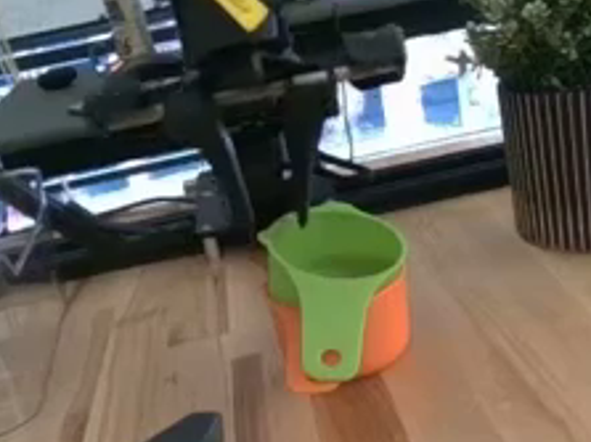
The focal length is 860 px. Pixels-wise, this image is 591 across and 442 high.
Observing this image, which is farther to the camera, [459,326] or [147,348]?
[147,348]

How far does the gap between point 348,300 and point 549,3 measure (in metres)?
0.244

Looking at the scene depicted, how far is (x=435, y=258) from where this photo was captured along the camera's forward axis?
65.2 cm

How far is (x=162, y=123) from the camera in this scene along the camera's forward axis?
493 millimetres

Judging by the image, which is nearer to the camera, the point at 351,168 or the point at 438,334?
the point at 438,334

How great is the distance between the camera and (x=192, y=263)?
747 mm

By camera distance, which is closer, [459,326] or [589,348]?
[589,348]

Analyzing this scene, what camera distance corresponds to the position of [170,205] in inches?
33.12

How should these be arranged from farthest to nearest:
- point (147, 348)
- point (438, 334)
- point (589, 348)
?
1. point (147, 348)
2. point (438, 334)
3. point (589, 348)

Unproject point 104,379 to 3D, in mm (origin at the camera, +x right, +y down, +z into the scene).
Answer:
(-124, 105, 564)

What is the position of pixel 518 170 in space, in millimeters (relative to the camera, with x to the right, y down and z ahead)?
(163, -36, 626)

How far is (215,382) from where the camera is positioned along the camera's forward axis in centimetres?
52.9

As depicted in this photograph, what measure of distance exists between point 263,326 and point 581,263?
0.737 feet

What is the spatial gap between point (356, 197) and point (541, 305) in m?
0.275

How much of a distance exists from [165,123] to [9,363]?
0.569ft

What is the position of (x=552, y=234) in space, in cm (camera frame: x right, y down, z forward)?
(18.5, 1.0, 61.1)

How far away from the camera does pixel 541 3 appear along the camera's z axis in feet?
1.805

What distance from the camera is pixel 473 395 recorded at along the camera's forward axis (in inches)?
17.92

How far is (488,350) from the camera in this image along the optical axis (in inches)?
19.66

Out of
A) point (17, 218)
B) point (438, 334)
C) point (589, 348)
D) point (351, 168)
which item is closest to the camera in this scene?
point (589, 348)

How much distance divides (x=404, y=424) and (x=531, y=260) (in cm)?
21.6

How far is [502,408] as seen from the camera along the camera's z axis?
0.436 metres
